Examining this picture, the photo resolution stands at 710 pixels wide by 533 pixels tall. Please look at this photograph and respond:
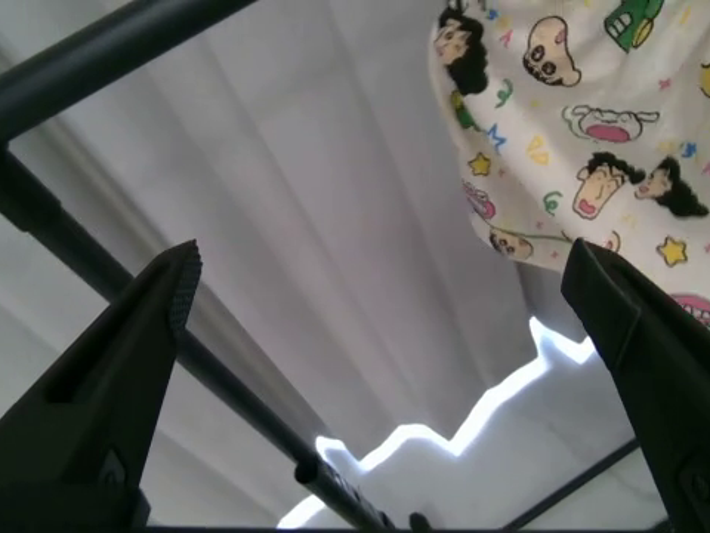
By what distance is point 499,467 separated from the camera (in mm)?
1043

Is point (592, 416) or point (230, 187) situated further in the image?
point (592, 416)

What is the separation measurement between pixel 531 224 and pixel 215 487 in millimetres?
854

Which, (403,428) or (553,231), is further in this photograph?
(403,428)

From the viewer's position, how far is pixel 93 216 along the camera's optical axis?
618 millimetres

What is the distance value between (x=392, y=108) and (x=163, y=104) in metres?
0.31

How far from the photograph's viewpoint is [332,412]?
1020 millimetres

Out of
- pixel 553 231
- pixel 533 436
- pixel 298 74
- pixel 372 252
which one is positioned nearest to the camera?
pixel 553 231

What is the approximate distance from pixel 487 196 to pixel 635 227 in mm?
134

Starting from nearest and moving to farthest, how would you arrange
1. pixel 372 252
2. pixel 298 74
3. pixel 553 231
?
pixel 553 231 → pixel 298 74 → pixel 372 252

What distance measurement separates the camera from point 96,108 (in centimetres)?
54.6

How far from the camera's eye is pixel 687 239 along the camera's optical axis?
40.1 centimetres

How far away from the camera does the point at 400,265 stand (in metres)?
0.86

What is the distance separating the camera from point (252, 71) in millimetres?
586

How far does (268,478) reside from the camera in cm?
104.4

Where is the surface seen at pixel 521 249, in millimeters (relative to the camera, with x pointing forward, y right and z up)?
(494, 171, 17)

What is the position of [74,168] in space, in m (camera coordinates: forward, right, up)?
(0.574, -0.343, 0.120)

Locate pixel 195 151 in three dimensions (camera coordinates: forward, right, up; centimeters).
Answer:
(61.7, -20.7, 14.9)

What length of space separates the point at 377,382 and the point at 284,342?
0.810ft

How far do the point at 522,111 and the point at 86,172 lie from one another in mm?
507

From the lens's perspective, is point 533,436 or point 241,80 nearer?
point 241,80

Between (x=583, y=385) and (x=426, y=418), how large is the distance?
36.6 cm

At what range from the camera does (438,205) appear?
0.83 meters
